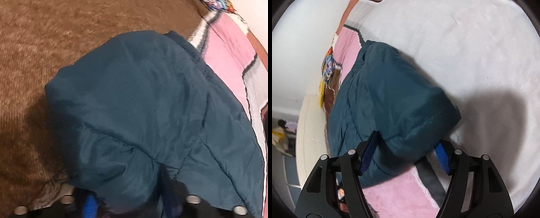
1. Along the optical axis, what's the offset from the dark teal padded garment at pixel (147, 115) to the spot at pixel (240, 42) in cm? Answer in a sentence.
Along the viewing axis, the spot at pixel (240, 42) lies beyond the dark teal padded garment at pixel (147, 115) by 64.6 centimetres.
2. Checking: how far is the spot at pixel (67, 78) from my camera right now in cm? Answer in a sentence.
The spot at pixel (67, 78) sits 9.8 centimetres from the camera.
3. Where along the depth axis is the spot at pixel (178, 167), counting from the camera in cm? Answer in a sentence.
Relative to the camera, the spot at pixel (178, 167) sits at a depth of 13.8 centimetres.
4. Report the depth value at the spot at pixel (150, 96). (Unit: cm) Answer in a sentence.
From the viewpoint of this photo, the spot at pixel (150, 96) is 12.7 centimetres away.
5. What's the distance to the spot at pixel (119, 117) from the camera position in cm? Answer in a sentence.
The estimated depth of the spot at pixel (119, 117) from the camera is 10.2 centimetres.
6. Tell me the distance between the camera and the spot at pixel (119, 55). (Unit: cm) Answer in a sentence.
The estimated depth of the spot at pixel (119, 55) from the camera is 12.1 centimetres.
7. Camera-to-spot at pixel (121, 111) range in cm? Answer in a sentence.
The photo places the spot at pixel (121, 111) at a depth of 10.5 centimetres.
8. What is the direct line distance between the dark teal padded garment at pixel (147, 115) and the spot at pixel (121, 111) in cm? Answer in a sentence.
The distance of the dark teal padded garment at pixel (147, 115) from the spot at pixel (121, 111) is about 2.4 centimetres.
